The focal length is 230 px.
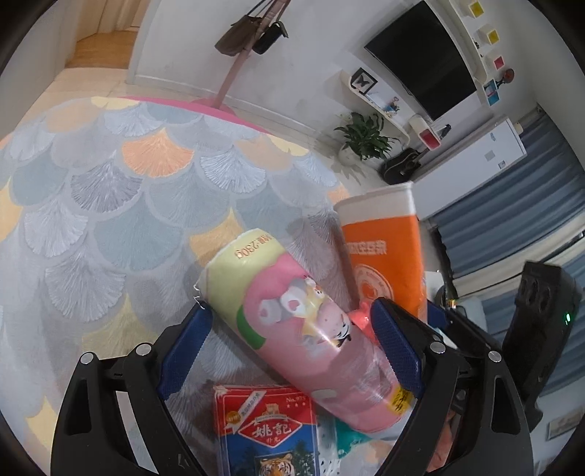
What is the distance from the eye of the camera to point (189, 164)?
0.152 metres

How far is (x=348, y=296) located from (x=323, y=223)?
7.1cm

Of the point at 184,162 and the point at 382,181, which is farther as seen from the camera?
the point at 382,181

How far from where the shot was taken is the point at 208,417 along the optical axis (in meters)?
0.095

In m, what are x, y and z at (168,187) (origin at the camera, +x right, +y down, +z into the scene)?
(-0.087, -0.038, 0.136)

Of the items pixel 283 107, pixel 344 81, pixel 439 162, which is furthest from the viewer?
pixel 439 162

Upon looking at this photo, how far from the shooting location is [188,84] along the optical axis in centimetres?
110.0

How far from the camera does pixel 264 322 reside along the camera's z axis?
3.80 inches

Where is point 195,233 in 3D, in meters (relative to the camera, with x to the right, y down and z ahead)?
(-0.064, -0.006, 0.138)

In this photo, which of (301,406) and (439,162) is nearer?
(301,406)

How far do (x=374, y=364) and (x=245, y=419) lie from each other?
7.4 cm

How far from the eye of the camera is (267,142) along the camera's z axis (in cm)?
21.1

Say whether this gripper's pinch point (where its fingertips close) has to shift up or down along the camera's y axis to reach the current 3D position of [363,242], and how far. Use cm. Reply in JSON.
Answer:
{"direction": "up", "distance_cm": 3.5}

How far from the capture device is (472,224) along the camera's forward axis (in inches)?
80.72

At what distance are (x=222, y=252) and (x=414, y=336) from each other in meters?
0.094

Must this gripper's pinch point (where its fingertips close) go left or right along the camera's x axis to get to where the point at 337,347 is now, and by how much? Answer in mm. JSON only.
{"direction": "right", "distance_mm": 22}

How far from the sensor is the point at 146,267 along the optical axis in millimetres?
112

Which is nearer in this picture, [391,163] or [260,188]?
[260,188]

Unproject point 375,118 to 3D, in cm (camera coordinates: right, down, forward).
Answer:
(70.6, -106.3, 162.8)

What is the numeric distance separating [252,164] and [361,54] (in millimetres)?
1584

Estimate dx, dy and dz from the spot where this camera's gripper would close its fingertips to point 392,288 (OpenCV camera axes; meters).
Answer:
(0.073, -0.001, 0.019)

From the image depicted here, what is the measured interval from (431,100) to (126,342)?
2204mm

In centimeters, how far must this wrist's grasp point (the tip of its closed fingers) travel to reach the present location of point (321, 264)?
6.6

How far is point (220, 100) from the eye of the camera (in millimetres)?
1143

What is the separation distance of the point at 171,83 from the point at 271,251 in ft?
5.331

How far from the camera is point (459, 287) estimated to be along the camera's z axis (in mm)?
2119

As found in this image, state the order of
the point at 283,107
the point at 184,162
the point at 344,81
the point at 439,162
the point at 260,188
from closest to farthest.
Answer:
the point at 184,162 < the point at 260,188 < the point at 344,81 < the point at 283,107 < the point at 439,162
